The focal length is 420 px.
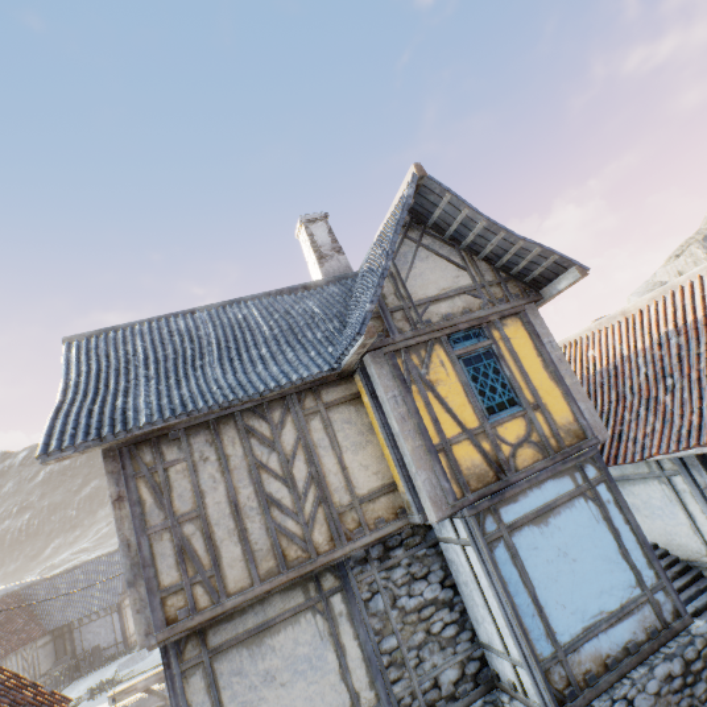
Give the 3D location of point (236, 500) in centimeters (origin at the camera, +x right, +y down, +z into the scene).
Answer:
(-196, 243, 712)

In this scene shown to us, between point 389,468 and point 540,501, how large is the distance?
2.60 metres

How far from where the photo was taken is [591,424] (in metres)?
8.46

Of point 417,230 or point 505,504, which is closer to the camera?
point 505,504

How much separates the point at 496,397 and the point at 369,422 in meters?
2.43

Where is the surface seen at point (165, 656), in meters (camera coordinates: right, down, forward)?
(-2.91, 4.64, 6.71)

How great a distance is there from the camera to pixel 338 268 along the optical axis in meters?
11.9

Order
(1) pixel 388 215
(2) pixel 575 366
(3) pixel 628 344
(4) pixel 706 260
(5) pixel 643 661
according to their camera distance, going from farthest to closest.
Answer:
(4) pixel 706 260
(2) pixel 575 366
(3) pixel 628 344
(1) pixel 388 215
(5) pixel 643 661

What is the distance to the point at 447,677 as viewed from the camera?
25.1ft

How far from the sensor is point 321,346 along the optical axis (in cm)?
871

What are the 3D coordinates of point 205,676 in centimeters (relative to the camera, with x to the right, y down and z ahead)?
(-231, 496, 677)

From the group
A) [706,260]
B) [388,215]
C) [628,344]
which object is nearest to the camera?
[388,215]

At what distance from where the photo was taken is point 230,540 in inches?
273

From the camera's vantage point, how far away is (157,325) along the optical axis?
9.59 metres

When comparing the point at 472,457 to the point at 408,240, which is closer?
the point at 472,457

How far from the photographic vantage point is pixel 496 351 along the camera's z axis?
8.43 meters

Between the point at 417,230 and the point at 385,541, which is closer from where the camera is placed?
the point at 385,541

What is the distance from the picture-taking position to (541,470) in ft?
25.5

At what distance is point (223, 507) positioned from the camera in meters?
7.07

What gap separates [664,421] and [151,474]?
9.84 meters

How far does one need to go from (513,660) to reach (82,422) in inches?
307

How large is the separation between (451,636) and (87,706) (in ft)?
69.4

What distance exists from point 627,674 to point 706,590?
3284 mm
